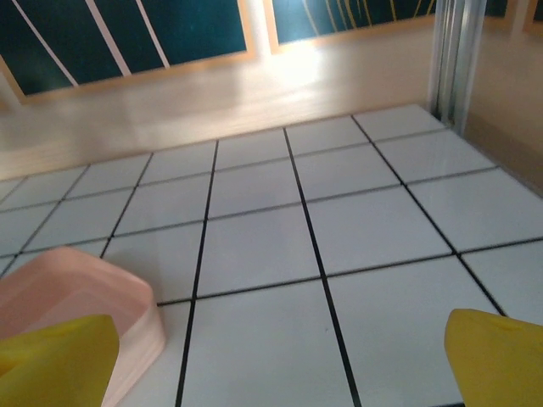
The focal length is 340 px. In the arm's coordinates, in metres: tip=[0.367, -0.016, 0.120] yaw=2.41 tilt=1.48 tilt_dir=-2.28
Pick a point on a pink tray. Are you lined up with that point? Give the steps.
Pink tray: pixel (81, 297)
Spot straight below the gripper: below the picture
Error right in the picture ≈ -0.178 m
Error up in the picture ≈ 0.131 m
Picture right, in the arm's axes = (cos(yaw), sin(yaw)) = (cos(2.41), sin(2.41)) = (-0.744, 0.668)
Picture up, in the arm's axes = (-sin(yaw), cos(yaw)) = (-0.668, -0.744)
Move = error right · picture right + error up · picture up = -0.178 · (-0.744, 0.668) + 0.131 · (-0.668, -0.744) = (0.045, -0.216) m
Target = tip + move = (0.367, -0.016) + (0.045, -0.216) = (0.412, -0.232) m
Distance to move = √(0.045² + (-0.216)²) = 0.221 m
Lined up (within 0.02 m)? 0.221 ≥ 0.02, so no
